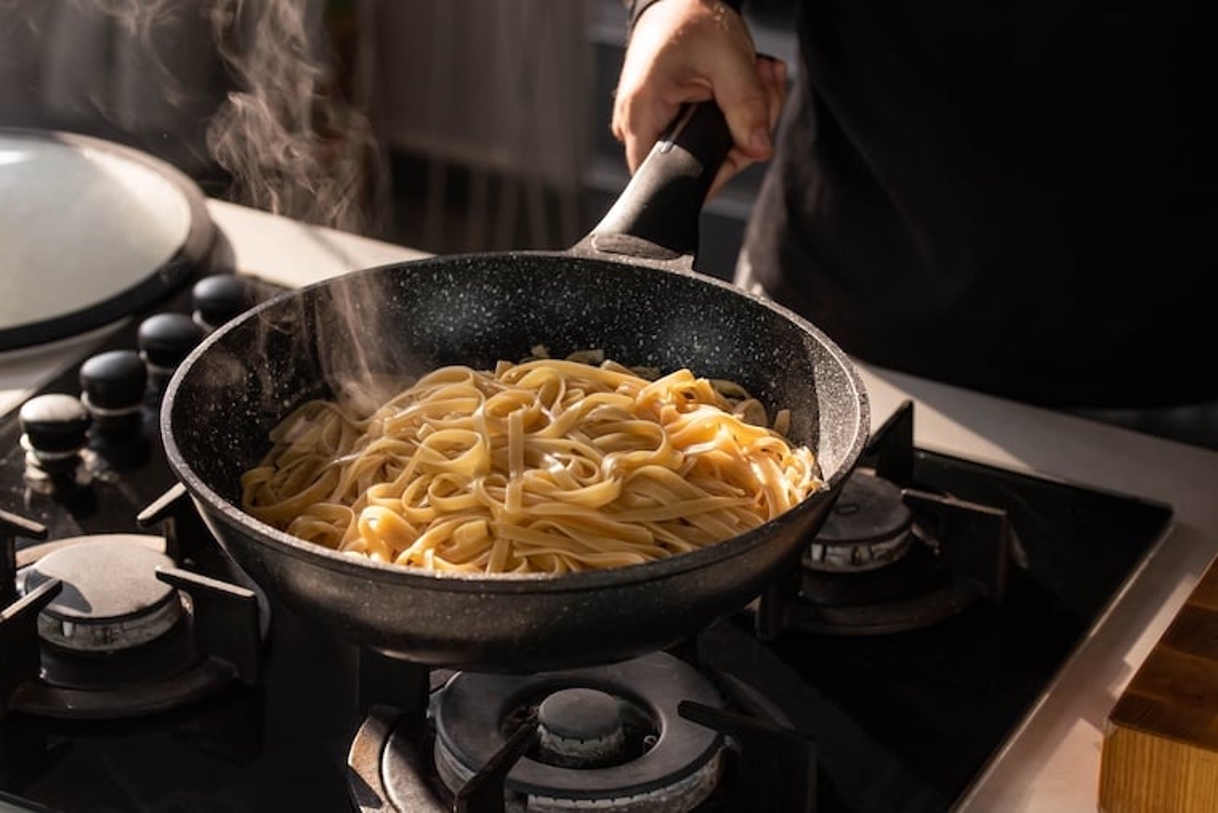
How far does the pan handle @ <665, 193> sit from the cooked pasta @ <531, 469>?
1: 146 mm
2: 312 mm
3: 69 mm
1

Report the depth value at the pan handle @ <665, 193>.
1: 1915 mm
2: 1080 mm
2

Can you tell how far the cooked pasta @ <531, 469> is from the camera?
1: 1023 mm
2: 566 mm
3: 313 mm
1

